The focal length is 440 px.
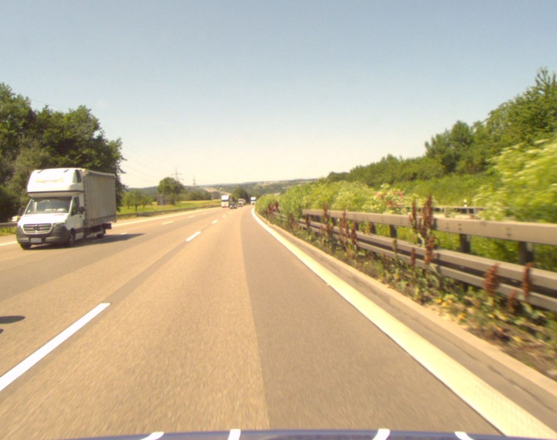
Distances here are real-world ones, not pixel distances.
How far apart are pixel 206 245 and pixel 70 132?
46.2m

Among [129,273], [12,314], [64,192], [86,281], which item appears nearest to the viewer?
[12,314]

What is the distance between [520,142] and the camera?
157 ft

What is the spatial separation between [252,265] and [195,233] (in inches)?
529

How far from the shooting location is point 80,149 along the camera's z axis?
54.7 metres

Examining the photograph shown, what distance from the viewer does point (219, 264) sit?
38.3 ft

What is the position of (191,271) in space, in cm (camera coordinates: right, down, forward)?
(-221, 126, 1055)

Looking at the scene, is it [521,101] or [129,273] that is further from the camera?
[521,101]

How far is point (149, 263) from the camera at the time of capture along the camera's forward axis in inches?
483

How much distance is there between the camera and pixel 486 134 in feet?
183

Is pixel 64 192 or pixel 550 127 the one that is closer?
pixel 64 192

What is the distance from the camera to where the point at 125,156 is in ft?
221

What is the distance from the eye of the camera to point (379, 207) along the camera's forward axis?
14475mm

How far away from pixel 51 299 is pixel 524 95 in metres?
52.3

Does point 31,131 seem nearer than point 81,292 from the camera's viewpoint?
No

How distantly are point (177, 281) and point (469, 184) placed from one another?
167 ft

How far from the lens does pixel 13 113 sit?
5065 centimetres

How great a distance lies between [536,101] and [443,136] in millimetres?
17759

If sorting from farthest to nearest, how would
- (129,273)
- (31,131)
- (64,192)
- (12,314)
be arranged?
(31,131)
(64,192)
(129,273)
(12,314)

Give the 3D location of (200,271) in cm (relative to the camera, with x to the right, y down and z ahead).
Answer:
(-203, 127, 1074)

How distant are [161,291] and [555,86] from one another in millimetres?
52008

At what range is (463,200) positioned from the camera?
51.5 metres

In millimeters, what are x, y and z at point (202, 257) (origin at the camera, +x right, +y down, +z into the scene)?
(-2419, 1153, 13295)
